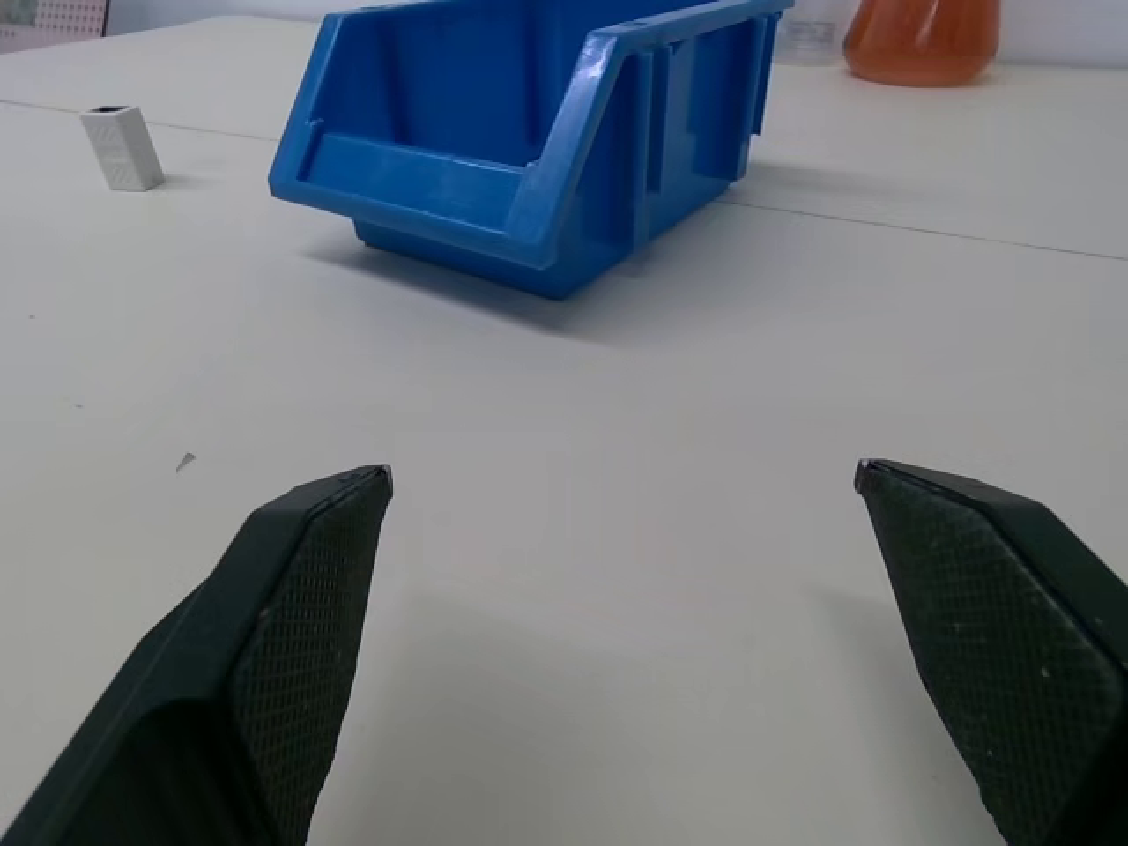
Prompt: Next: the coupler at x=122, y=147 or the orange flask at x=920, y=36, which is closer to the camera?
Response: The coupler

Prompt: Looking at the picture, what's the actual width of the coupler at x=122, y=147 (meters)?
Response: About 0.025 m

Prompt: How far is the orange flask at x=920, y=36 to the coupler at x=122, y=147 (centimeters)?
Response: About 48.9 cm

